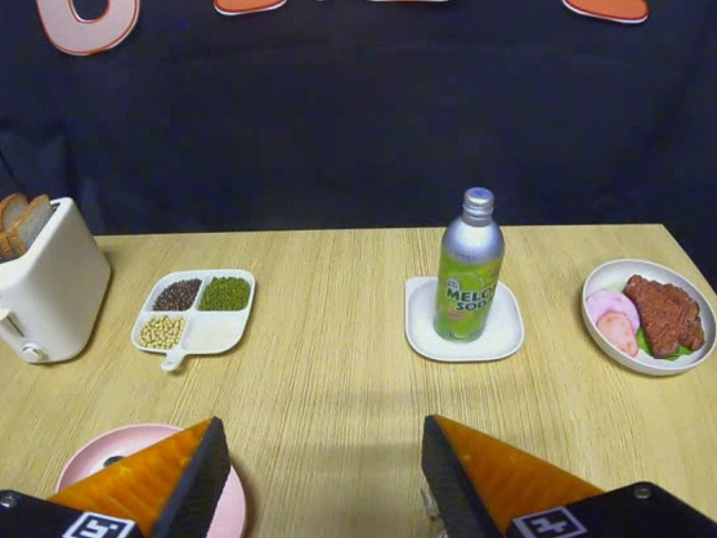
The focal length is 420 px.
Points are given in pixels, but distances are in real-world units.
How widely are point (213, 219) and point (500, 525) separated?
818 millimetres

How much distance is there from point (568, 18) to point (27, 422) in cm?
96.5

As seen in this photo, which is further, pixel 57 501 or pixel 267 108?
pixel 267 108

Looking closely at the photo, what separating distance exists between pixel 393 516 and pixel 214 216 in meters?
0.69

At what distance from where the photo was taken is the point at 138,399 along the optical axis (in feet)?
1.39

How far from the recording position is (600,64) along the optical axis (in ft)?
1.60

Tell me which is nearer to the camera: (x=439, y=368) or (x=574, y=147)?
(x=439, y=368)

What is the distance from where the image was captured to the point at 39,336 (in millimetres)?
414

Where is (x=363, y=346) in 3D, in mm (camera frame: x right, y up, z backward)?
(7, -102, -474)

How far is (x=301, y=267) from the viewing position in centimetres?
61.0

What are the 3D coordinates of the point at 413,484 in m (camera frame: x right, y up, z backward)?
(0.053, -0.222, -0.332)

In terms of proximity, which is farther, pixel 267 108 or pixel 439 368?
pixel 267 108

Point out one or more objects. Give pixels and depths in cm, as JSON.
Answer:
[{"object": "white toaster", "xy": [37, 288], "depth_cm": 39.3}, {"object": "green bottle", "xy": [470, 272], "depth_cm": 38.2}, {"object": "small white tray", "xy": [500, 335], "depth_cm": 46.0}, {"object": "pink plate", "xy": [106, 451], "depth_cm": 33.9}, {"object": "divided dish", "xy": [196, 312], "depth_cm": 52.5}, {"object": "bowl", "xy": [650, 317], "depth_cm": 42.0}]

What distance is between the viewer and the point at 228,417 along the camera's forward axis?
1.330ft

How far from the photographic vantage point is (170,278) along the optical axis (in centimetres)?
59.7

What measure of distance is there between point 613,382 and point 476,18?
21.89 inches

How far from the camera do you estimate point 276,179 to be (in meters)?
0.72

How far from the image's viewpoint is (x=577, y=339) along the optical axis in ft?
1.45
